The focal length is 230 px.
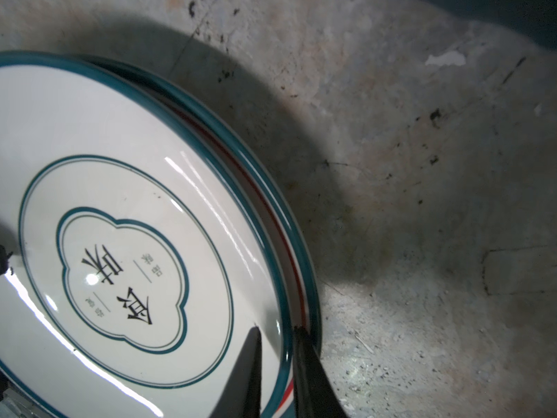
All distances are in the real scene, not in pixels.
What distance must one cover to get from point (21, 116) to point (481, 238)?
189 mm

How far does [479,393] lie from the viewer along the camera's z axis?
0.109 meters

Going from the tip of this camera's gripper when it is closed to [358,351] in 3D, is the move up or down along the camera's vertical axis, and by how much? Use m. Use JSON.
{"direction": "down", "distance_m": 0.017}

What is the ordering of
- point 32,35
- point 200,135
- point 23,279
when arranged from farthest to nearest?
point 23,279 → point 32,35 → point 200,135

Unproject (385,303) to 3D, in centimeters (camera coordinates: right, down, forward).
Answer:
(4.8, 4.0, 10.8)

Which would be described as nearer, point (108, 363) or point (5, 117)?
point (5, 117)

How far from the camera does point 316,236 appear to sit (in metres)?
0.106

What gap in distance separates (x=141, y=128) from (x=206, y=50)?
4.0cm

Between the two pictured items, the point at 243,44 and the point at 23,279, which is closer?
the point at 243,44

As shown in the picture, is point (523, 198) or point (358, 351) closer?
point (523, 198)

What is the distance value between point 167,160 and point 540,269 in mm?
143

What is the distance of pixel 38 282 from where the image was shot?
0.137 metres

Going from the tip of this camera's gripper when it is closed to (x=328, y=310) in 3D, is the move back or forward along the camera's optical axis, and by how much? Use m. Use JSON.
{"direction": "forward", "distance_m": 0.021}

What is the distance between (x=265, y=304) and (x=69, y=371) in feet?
0.517

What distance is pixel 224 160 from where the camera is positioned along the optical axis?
7.9cm

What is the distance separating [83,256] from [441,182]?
0.562 feet

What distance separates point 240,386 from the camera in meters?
0.064

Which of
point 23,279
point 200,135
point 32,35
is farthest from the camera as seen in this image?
point 23,279

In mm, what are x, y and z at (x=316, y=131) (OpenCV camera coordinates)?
(15, -29, 93)

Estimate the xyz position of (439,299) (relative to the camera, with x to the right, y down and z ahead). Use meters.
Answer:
(0.068, 0.036, 0.101)

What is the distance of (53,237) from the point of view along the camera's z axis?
4.83 inches

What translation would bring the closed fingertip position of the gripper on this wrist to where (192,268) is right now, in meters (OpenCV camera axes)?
(-0.037, -0.024, 0.012)

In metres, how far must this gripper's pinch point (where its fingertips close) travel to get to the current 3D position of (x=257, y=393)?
0.029

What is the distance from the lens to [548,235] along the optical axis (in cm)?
8.5

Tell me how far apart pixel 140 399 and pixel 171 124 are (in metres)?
0.161

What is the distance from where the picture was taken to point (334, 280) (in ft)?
0.362

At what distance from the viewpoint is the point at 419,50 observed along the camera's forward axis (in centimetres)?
7.8
